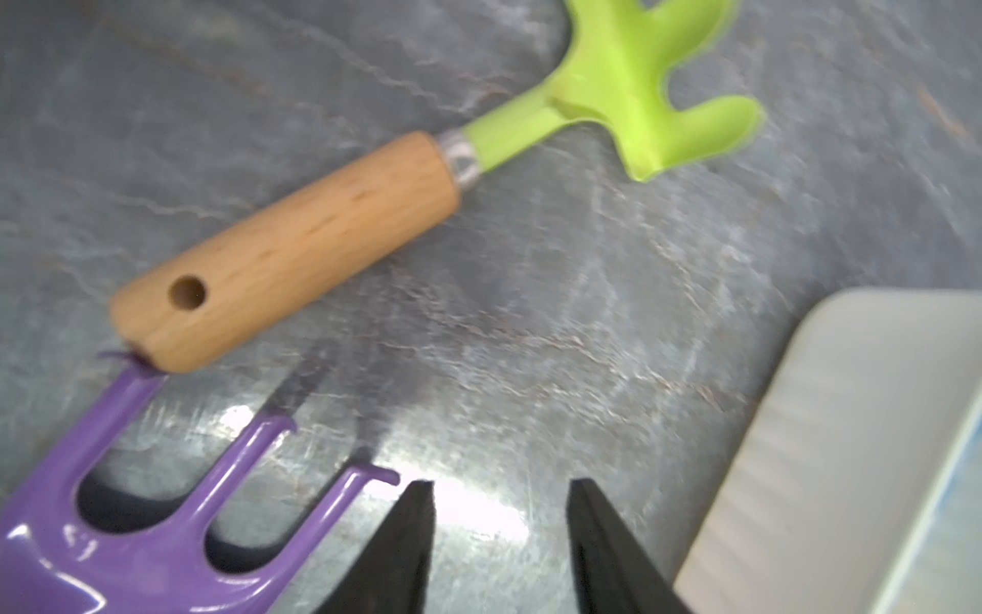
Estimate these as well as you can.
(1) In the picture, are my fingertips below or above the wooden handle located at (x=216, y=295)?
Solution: Below
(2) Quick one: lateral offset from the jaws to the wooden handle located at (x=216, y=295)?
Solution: 0.061 metres left
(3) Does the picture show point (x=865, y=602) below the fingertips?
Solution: Yes
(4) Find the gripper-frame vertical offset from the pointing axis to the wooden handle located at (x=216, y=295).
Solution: 0.055 metres up
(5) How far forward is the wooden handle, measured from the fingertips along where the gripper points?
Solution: Roughly 0.006 metres
